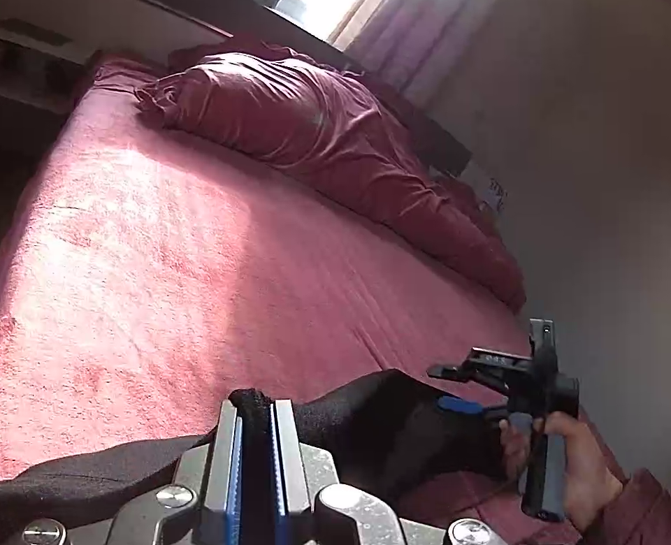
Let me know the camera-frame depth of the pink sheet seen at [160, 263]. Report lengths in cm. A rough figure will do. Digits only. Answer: 48
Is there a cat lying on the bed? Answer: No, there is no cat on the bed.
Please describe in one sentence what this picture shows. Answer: A gripper holds a piece of black clothing on a bed with pink bedding, while a hand at the right holds a second gripper device.
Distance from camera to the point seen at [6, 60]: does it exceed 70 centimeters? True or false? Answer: True
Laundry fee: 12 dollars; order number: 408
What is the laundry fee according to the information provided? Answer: The laundry fee is 12 dollars.
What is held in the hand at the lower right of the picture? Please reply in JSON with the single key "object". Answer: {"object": "handheld gripper device"}
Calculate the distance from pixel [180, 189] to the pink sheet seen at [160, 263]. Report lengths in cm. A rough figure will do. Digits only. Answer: 23
